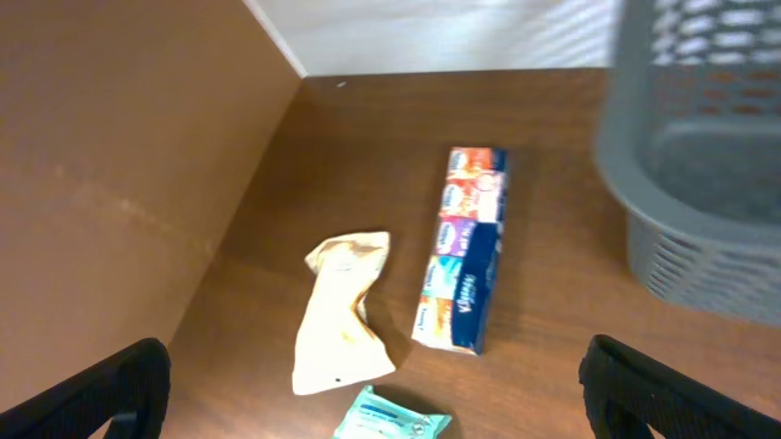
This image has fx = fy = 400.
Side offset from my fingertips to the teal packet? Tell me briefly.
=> Roughly 0.4 inches to the left.
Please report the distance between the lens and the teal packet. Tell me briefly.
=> I'd say 17.6 inches.
